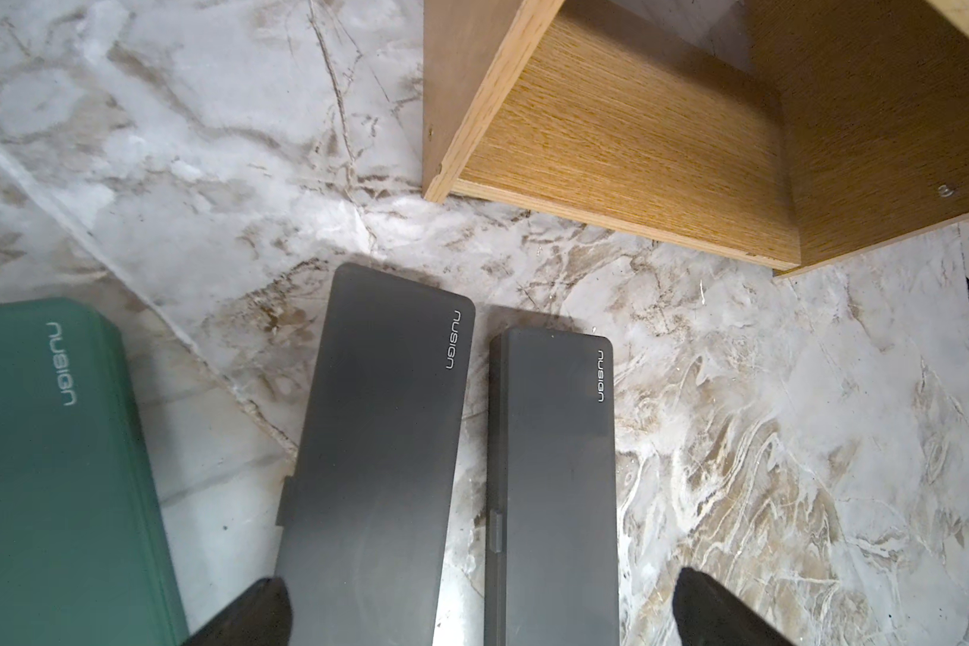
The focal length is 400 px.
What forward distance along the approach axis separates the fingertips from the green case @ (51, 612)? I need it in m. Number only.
0.019
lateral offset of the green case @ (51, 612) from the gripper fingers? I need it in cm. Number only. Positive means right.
-13.8
